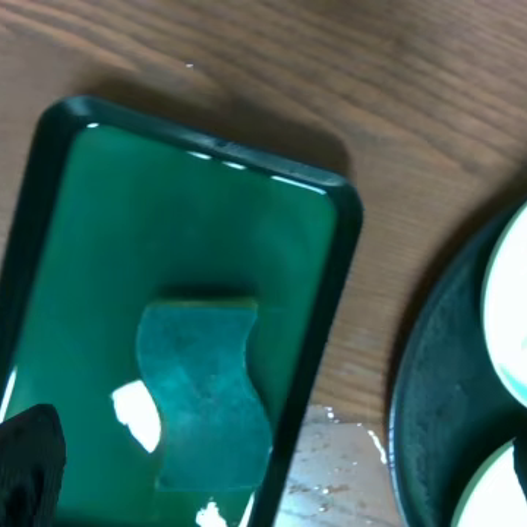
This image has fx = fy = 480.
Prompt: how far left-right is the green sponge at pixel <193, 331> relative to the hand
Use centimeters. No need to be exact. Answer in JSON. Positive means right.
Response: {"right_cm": -6}

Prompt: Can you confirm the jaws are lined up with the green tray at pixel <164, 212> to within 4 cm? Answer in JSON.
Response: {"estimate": false}

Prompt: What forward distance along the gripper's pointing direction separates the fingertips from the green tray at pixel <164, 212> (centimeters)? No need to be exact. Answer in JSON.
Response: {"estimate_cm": 21}

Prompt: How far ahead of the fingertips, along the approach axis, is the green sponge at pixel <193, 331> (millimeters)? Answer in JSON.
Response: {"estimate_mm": 165}

